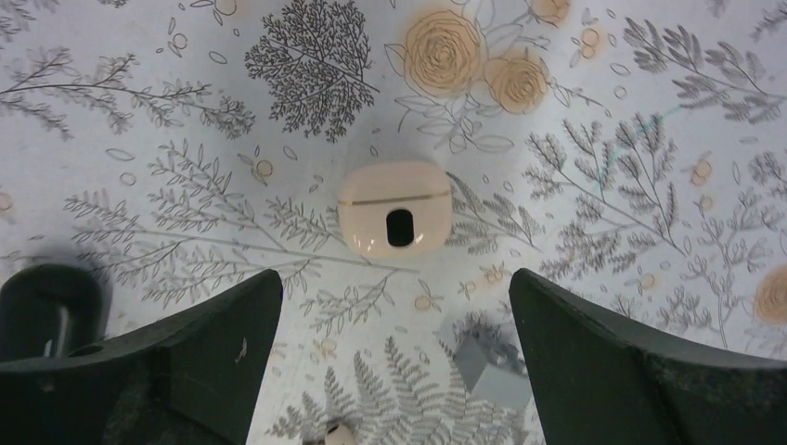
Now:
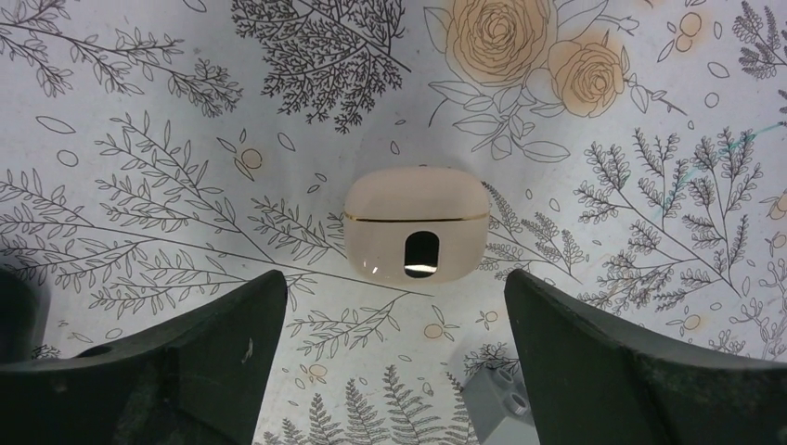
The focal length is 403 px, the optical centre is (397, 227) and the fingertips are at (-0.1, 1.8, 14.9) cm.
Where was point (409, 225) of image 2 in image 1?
[387, 205]
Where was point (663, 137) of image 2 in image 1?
[587, 124]
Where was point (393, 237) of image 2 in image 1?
[376, 216]
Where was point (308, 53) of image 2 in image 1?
[302, 85]
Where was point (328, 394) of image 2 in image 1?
[338, 367]
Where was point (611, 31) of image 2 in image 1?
[528, 47]
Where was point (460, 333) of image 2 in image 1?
[446, 303]
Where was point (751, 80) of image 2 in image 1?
[648, 74]
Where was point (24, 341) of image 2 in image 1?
[93, 331]
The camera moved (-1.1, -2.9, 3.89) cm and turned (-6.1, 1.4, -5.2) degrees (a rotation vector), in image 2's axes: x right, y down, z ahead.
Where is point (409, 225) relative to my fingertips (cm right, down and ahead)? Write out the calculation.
Same point in image 1: (387, 205)
Lens distortion: small
Corrected for the turn = (387, 205) rotated by (6.1, -1.4, 5.2) degrees = (381, 160)
Disparity in y = 160 − 225 = -65 px
Pixels from centre = 160 − 227 = -67 px
Depth = (focal length × move down − pixels from centre × move ahead) ÷ disparity = (403 × (-2.9) − (-67) × 3.89) ÷ (-65) = (-1168.7 − (-260.63)) ÷ (-65) = -908.07 ÷ (-65) = 14.0 cm
Right of the camera = (x − centre x) × depth ÷ focal length = (409 − 397) × 14.0 ÷ 403 = 0.4 cm
Down from the camera = (y − centre y) × depth ÷ focal length = (225 − 227) × 14.0 ÷ 403 = -0.1 cm
From the fingertips = (right, down, depth) − fingertips = (0.4, -0.1, 14.0) − (-0.1, 1.8, 14.9) = (0.5, -1.9, -0.9) cm
Would closing now pinch that exact spot? no
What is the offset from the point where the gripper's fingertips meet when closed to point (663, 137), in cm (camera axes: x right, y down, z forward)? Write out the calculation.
Same point in image 1: (587, 124)
Lens distortion: small
Corrected for the turn = (587, 124) rotated by (6.1, -1.4, 5.2) degrees = (591, 96)
Disparity in x = 591 − 663 = -72 px
Pixels from centre = 591 − 397 = 194 px
Depth = (focal length × move right − pixels from centre × move ahead) ÷ disparity = (403 × (-1.1) − 194 × 3.89) ÷ (-72) = (-443.3 − 754.66) ÷ (-72) = -1197.96 ÷ (-72) = 16.6 cm
Right of the camera ≈ 11.1 cm
Down from the camera ≈ -3.8 cm
From the fingertips = (right, down, depth) − fingertips = (11.1, -3.8, 16.6) − (-0.1, 1.8, 14.9) = (11.2, -5.6, 1.7) cm
Would closing now pinch that exact spot? no
